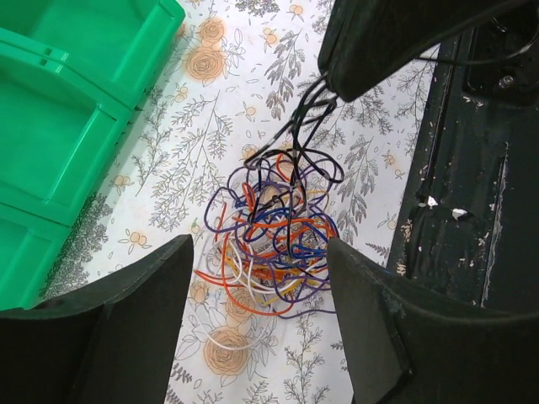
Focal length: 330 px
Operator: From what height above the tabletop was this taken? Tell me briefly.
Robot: The camera is 30.8 centimetres above the tabletop.
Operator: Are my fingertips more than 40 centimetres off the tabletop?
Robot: nope
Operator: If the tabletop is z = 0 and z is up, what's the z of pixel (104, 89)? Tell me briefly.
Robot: Pixel (104, 89) is 5.3 centimetres above the tabletop.
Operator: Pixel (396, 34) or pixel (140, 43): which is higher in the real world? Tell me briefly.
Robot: The one that's higher is pixel (396, 34).
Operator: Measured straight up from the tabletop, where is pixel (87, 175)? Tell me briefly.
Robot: Measured up from the tabletop, pixel (87, 175) is at 3.4 centimetres.
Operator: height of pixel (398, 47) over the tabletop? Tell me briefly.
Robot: Measured up from the tabletop, pixel (398, 47) is at 22.6 centimetres.
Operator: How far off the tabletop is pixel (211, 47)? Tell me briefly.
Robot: Pixel (211, 47) is 0.0 centimetres above the tabletop.
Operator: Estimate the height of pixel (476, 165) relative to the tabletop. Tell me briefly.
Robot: Measured up from the tabletop, pixel (476, 165) is at 0.0 centimetres.
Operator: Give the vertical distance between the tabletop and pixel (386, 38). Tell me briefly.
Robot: Measured up from the tabletop, pixel (386, 38) is at 23.0 centimetres.
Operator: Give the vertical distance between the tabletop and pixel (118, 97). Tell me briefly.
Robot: Relative to the tabletop, the height of pixel (118, 97) is 4.2 centimetres.
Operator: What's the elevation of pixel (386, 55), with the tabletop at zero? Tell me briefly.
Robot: Pixel (386, 55) is 22.5 centimetres above the tabletop.
